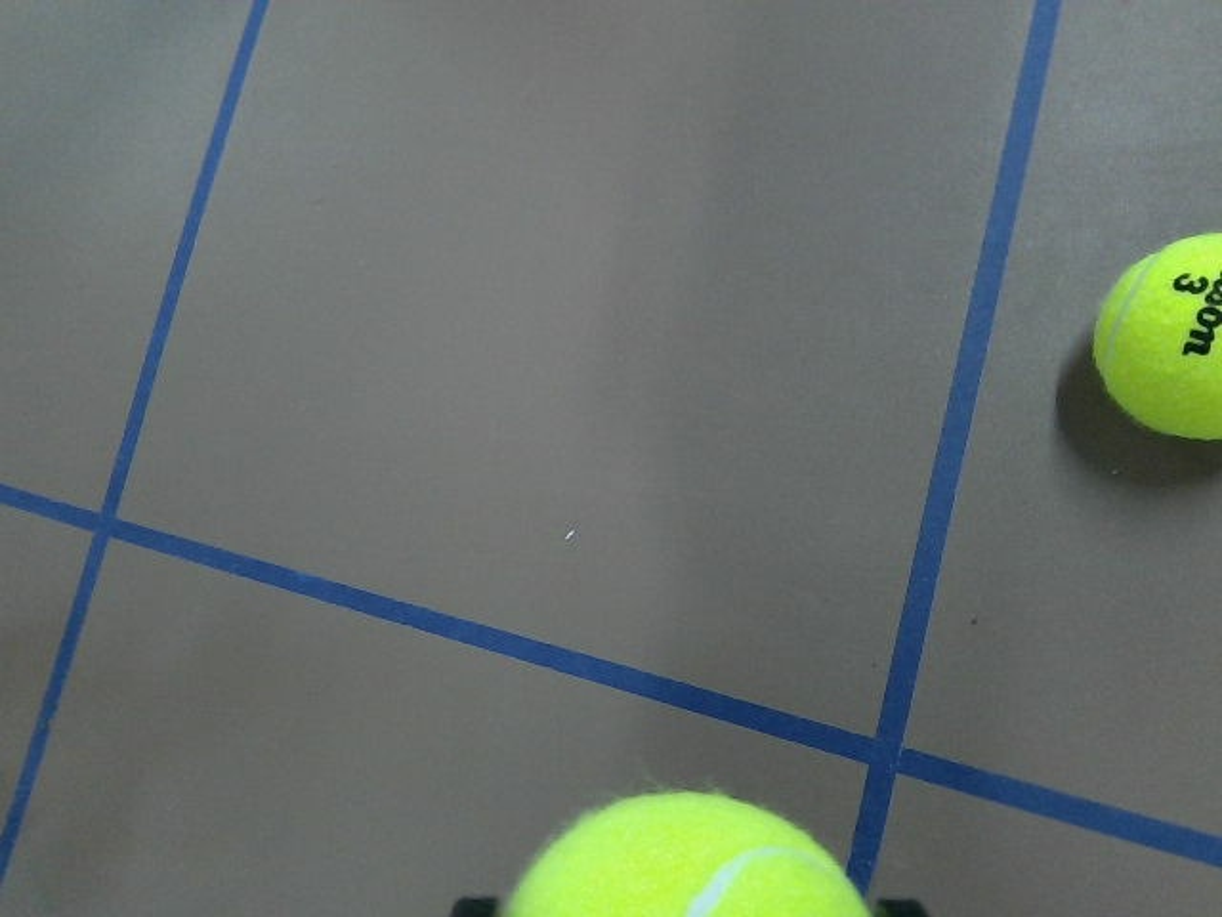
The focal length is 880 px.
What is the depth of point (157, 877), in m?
0.414
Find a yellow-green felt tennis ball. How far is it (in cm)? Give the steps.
Position in the image: (1159, 316)
Opposite edges: (1157, 253), (1157, 430)
Apparent span = 430 - 253 = 177 px
Real span ≈ 6.0 cm
Distance from the camera = focal length × real span / apparent span = 880 × 6.0 / 177 = 29.8 cm
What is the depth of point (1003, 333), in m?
0.349
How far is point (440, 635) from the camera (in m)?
0.395
